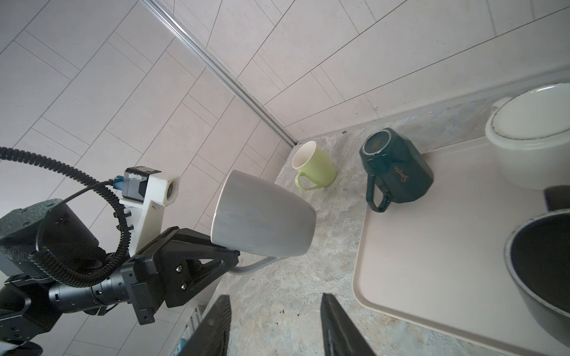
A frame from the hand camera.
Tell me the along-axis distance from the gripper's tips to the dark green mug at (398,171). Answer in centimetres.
The dark green mug at (398,171): 24.1 centimetres.
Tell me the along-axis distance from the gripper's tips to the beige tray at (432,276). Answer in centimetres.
The beige tray at (432,276): 14.0 centimetres.
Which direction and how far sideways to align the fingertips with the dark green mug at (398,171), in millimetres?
Best guess: 197 millimetres to the right.
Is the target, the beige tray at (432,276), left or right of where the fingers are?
Right, I think.
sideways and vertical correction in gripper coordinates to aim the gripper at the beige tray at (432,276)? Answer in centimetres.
You'd move 22.0 centimetres to the right and 14.1 centimetres down.
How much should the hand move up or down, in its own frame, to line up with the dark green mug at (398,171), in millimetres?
The gripper should go 33 millimetres down.
